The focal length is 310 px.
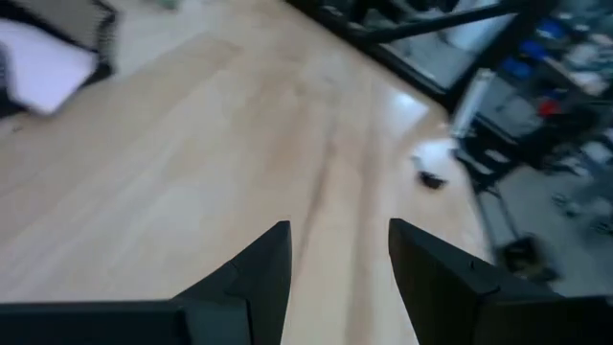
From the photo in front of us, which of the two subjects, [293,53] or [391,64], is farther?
[391,64]

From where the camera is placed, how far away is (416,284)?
0.277ft

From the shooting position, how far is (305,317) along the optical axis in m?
0.196

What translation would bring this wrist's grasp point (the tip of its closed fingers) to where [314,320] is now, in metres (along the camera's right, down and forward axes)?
(-0.007, 0.074, 0.089)

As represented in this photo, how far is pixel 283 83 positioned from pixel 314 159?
0.410 ft

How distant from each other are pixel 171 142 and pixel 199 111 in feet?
0.162

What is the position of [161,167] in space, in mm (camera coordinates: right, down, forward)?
(-103, -6, 216)

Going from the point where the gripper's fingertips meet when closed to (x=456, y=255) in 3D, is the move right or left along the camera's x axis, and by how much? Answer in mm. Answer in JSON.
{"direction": "right", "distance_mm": 26}

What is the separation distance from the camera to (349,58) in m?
0.568

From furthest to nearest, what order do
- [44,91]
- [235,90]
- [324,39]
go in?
[324,39]
[235,90]
[44,91]

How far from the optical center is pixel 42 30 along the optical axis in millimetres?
233

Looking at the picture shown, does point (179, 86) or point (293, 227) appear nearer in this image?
point (293, 227)

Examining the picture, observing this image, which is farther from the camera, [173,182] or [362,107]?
[362,107]

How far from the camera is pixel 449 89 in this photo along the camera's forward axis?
0.656m

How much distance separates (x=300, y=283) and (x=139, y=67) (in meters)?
0.230

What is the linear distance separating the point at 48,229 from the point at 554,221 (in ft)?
12.716

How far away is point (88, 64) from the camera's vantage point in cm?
22.8

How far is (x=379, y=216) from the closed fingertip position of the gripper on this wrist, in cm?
20.4

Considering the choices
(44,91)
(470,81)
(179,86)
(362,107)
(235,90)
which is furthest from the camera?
(470,81)

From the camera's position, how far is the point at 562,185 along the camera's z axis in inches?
150.83

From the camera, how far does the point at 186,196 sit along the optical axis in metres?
0.210

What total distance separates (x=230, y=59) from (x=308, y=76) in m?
0.118

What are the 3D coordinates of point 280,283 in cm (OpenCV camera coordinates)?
(-0.8, 2.9, 8.4)

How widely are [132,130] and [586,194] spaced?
4.448 m

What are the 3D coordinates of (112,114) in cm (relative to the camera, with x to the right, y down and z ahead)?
(-14.3, -4.5, 22.4)

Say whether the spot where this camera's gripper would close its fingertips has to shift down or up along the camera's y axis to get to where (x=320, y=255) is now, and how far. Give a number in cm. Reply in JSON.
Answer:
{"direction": "down", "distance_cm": 4.1}

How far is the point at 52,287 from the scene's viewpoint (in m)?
0.143
